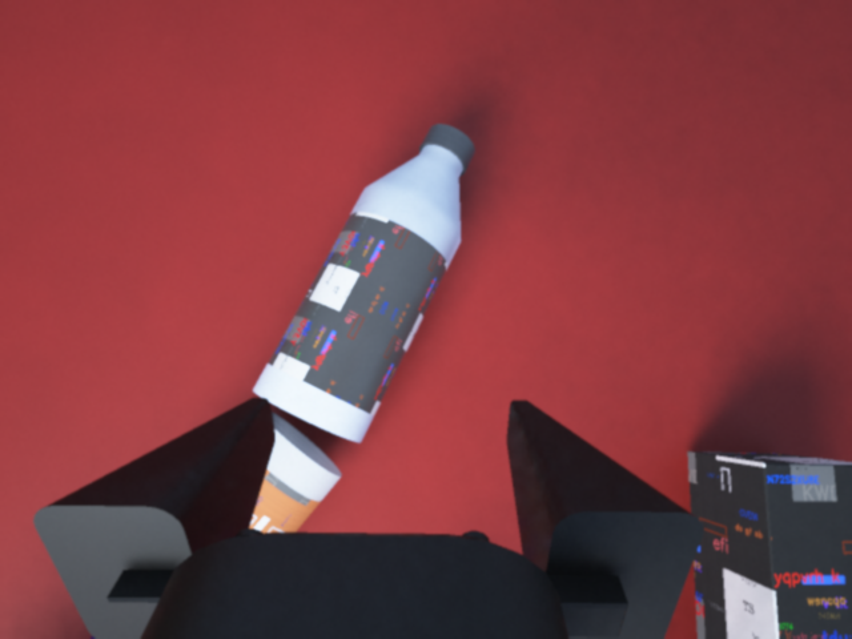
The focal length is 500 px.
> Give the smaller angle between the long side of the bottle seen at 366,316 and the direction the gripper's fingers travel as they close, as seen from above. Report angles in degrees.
approx. 65 deg
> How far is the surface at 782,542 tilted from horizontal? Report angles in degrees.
approx. 0 deg
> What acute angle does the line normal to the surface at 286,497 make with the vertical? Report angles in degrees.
approx. 29 deg
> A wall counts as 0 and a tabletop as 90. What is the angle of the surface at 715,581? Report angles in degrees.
approx. 0 deg
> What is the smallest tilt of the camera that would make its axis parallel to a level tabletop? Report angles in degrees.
approx. 78 deg
